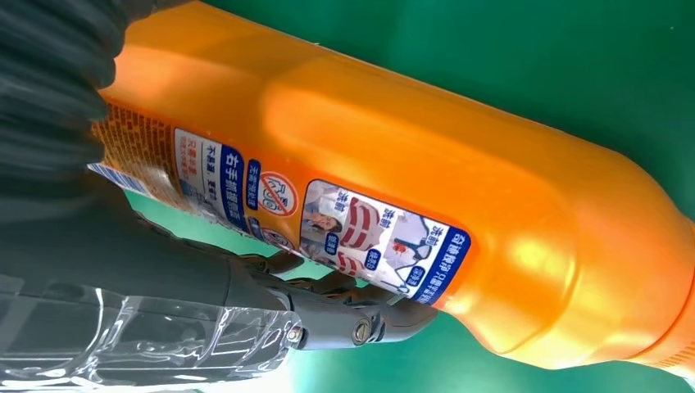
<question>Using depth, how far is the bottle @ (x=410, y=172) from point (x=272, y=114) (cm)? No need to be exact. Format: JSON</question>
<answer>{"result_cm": 5}</answer>
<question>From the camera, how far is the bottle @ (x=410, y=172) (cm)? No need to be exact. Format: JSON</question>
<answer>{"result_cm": 11}</answer>
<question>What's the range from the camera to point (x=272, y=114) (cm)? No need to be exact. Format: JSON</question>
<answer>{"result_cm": 11}</answer>
